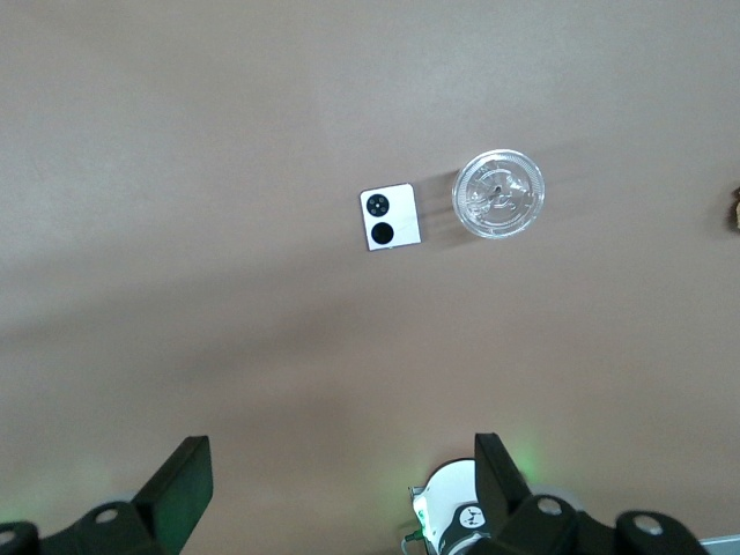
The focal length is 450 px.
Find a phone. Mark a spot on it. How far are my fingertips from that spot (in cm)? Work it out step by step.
Where the fingertips would meet: pixel (343, 442), depth: about 16.4 cm
Phone: pixel (387, 219), depth: about 63.7 cm
Ahead = object depth - fingertip depth = 63.7 - 16.4 = 47.3 cm
Right of the fingertips: about 3.2 cm
Down from the fingertips: about -14.5 cm
Straight-line distance = sqrt(ahead^2 + right^2 + down^2) = sqrt(47.3^2 + 3.2^2 + (-14.5)^2) = 49.6 cm
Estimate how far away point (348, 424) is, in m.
0.732
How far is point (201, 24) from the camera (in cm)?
58.4
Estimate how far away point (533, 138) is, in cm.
60.1
